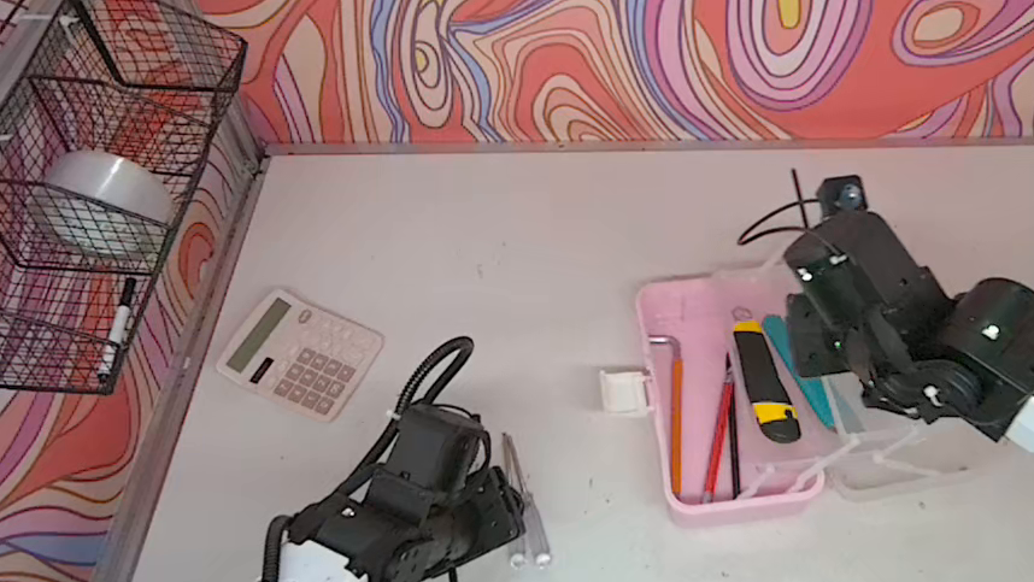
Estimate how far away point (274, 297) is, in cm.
102.4
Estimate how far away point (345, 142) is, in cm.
127.8
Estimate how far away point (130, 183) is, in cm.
75.2
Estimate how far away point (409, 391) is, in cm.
67.9
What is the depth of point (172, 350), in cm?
107.7
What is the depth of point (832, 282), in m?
0.56
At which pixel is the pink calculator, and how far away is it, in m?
(294, 350), 0.999 m
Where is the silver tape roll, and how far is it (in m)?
(100, 186), 0.750 m
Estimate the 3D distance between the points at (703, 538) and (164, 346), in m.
0.68
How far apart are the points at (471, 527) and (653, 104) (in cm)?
67.3
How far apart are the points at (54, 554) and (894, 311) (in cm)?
81.1
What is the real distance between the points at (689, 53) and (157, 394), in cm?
77.8
